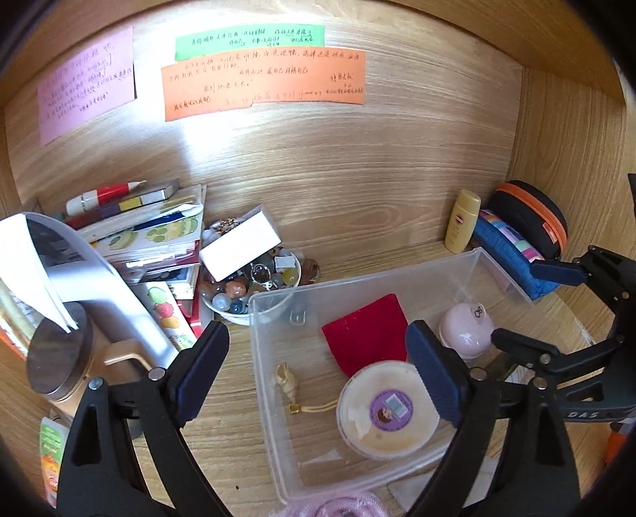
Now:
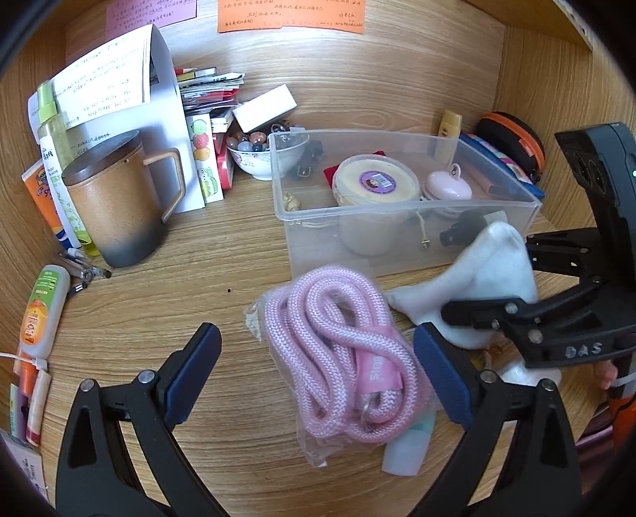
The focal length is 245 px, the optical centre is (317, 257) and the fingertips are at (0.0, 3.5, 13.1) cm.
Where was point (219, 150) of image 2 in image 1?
[190, 314]
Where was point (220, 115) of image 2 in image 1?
[180, 276]
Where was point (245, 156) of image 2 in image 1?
[223, 314]
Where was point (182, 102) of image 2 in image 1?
[124, 277]
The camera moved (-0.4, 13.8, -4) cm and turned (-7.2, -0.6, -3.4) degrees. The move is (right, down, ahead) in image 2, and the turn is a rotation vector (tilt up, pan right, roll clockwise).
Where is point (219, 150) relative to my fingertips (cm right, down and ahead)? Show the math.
Same point in image 1: (190, 314)
Lens distortion: too large to triangulate
Estimated depth ≈ 24.0 cm
Right of the camera ≈ -11.1 cm
Down from the camera ≈ -11.9 cm
From the fingertips = (right, down, depth) - fingertips = (-11.1, -11.9, 24.0) - (0.0, 3.5, 13.1) = (-11.1, -15.4, 10.9) cm
Is that point where the fingertips would close? no
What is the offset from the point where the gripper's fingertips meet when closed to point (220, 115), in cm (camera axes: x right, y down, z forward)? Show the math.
Same point in image 1: (180, 276)
Lens distortion: too large to triangulate
Estimated depth ≈ 21.8 cm
Right of the camera ≈ -10.5 cm
Down from the camera ≈ -15.4 cm
From the fingertips = (right, down, depth) - fingertips = (-10.5, -15.4, 21.8) - (0.0, 3.5, 13.1) = (-10.5, -18.9, 8.7) cm
Is that point where the fingertips would close? no
